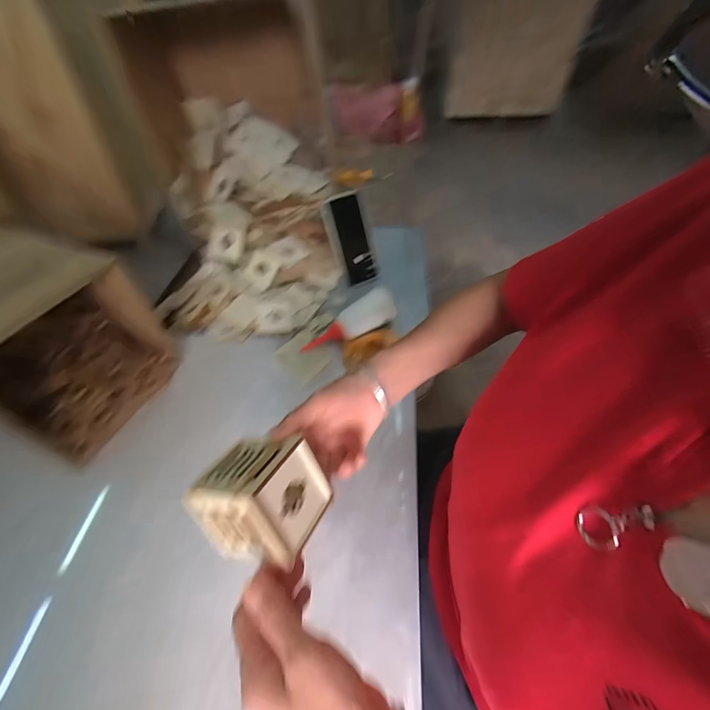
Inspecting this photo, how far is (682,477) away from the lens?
6.16 inches

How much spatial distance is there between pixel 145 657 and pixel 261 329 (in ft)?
1.43

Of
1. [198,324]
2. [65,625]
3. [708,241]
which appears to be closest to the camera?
[708,241]

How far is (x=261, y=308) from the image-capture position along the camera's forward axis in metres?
0.60

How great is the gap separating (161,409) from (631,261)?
0.58 m

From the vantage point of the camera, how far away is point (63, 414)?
1.443 feet

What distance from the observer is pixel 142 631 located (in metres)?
0.34

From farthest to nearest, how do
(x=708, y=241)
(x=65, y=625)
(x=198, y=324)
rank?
(x=198, y=324), (x=65, y=625), (x=708, y=241)

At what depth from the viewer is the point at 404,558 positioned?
37.3cm

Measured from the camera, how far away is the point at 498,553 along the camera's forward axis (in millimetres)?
218

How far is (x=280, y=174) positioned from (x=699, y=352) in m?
0.66

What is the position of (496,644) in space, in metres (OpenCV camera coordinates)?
(0.087, 0.178, 0.205)

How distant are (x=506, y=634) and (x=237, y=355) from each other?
507 millimetres

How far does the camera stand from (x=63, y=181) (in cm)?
70.4

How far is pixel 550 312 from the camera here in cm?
26.4

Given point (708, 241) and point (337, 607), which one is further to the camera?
point (337, 607)

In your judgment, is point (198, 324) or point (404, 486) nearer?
point (404, 486)

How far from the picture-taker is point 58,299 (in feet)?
1.27

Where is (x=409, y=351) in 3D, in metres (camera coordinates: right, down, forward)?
(0.058, -0.004, 0.352)

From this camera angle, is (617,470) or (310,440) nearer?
(617,470)

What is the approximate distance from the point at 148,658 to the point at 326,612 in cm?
17.8

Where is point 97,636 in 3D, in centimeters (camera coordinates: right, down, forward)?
(-25.2, 27.5, 32.6)

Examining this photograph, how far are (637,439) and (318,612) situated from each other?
0.33 meters
